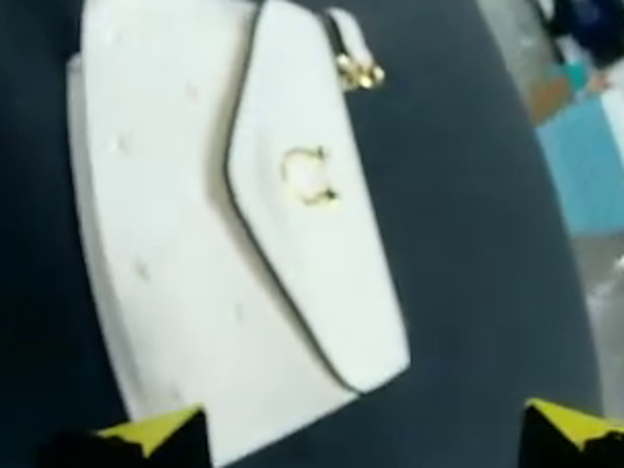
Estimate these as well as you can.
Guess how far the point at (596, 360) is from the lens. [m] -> 0.421 meters
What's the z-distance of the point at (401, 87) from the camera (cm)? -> 32.2 centimeters
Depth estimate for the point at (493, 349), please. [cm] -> 31.8 centimeters
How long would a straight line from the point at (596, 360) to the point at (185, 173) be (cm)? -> 49.2 centimeters
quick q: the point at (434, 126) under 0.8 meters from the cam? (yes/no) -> yes
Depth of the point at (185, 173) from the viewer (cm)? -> 16.2 centimeters
